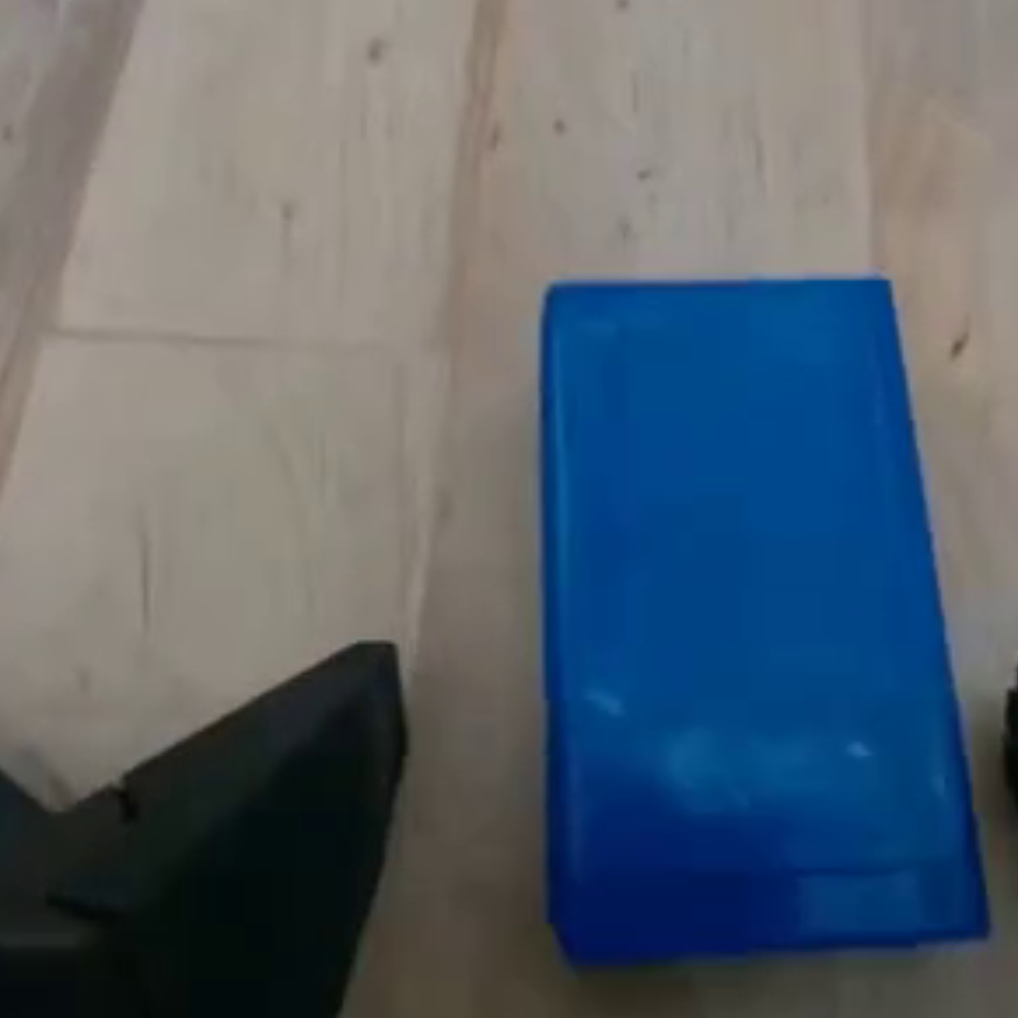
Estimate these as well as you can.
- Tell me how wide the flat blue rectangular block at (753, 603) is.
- approximately 3.4cm
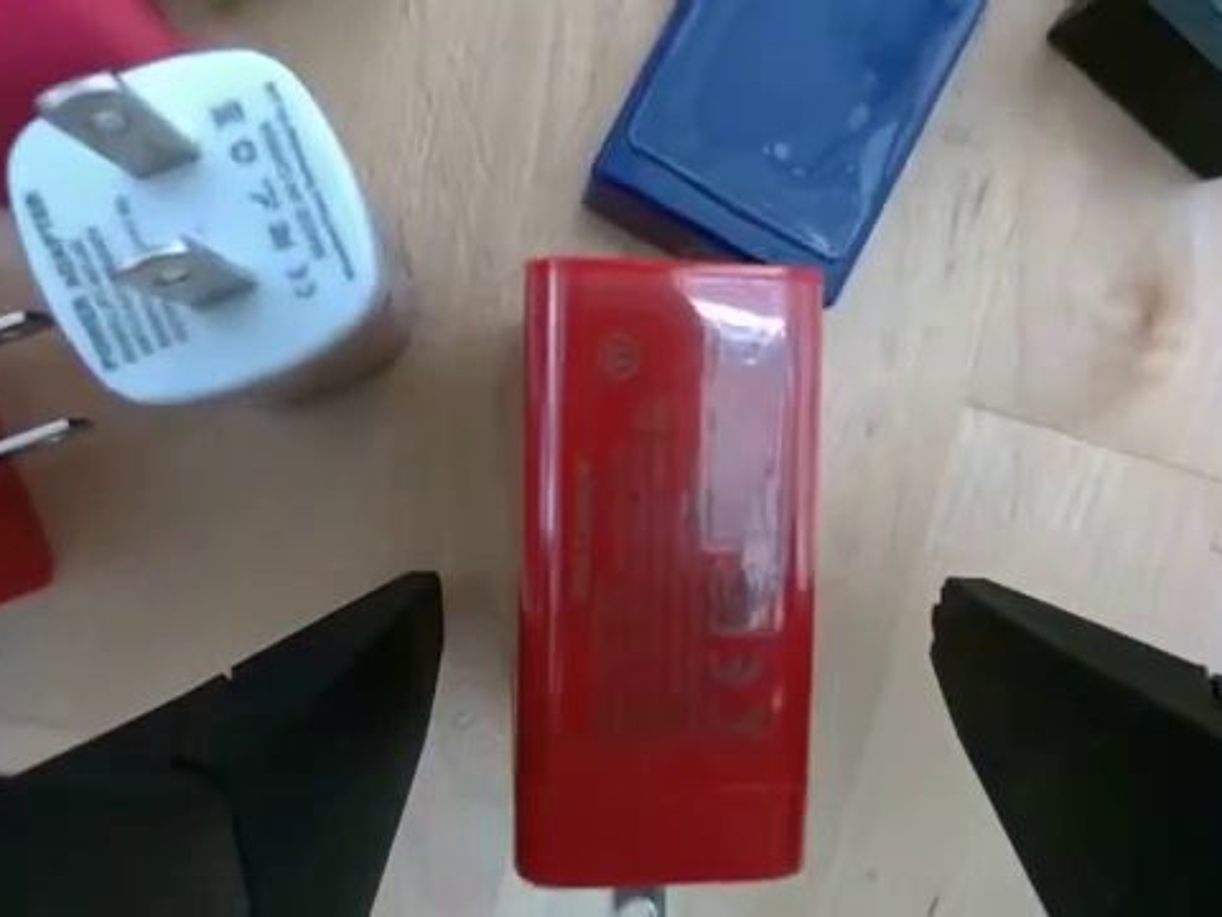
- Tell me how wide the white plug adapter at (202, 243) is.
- approximately 3.1cm
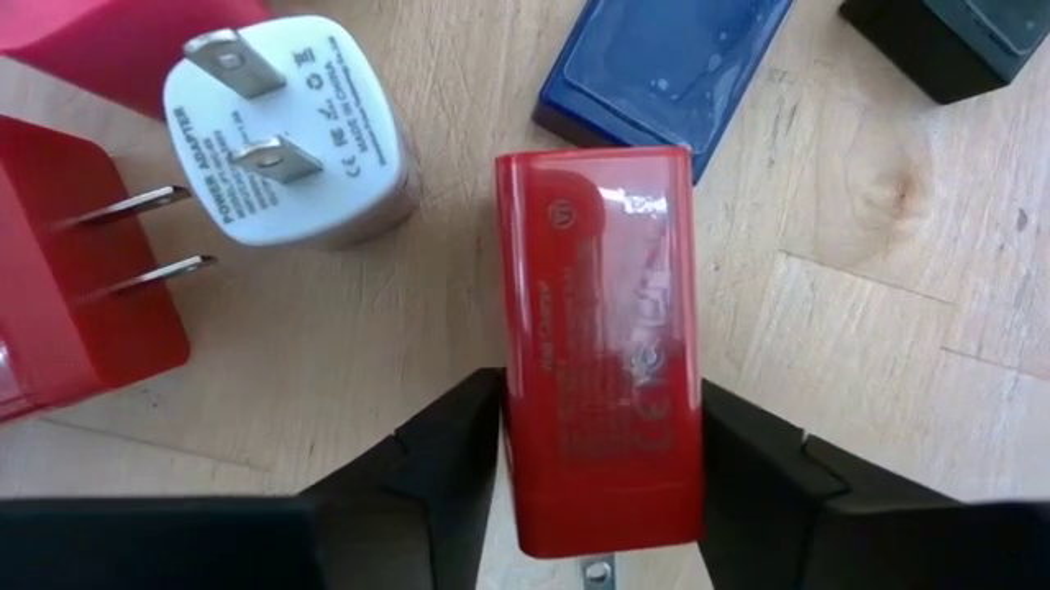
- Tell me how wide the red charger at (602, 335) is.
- approximately 2.7cm
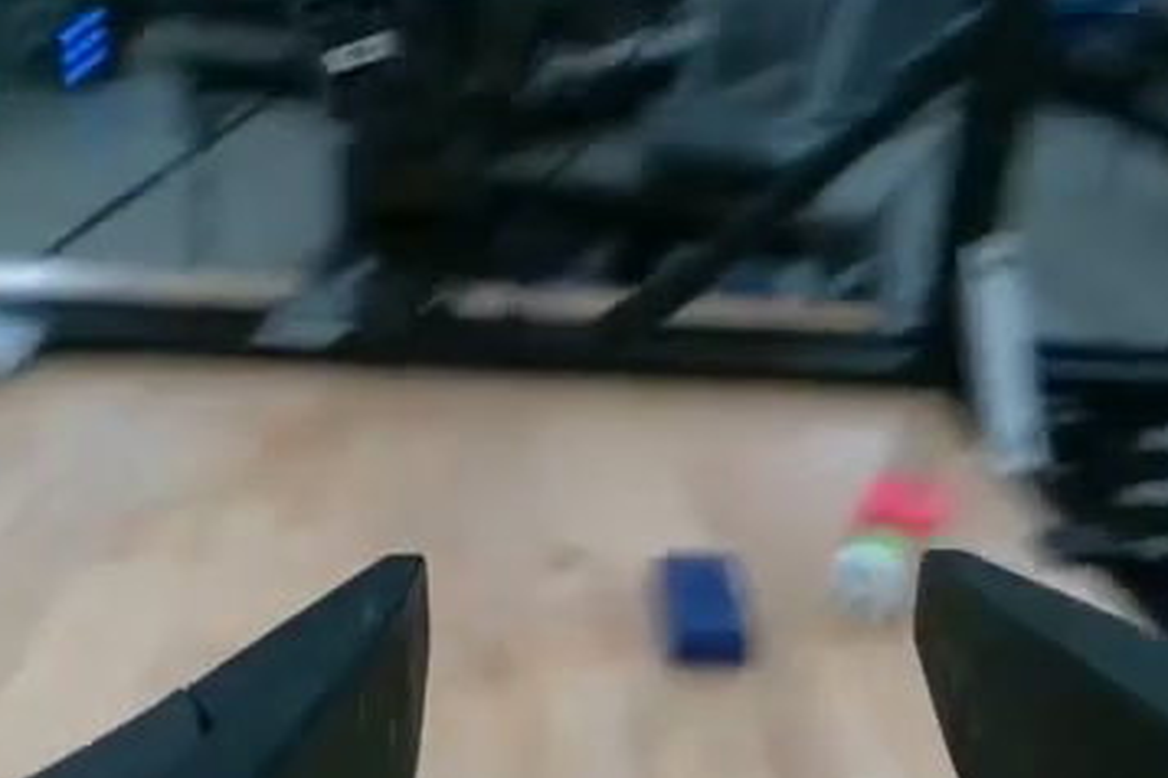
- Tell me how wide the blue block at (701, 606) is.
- approximately 3.7cm
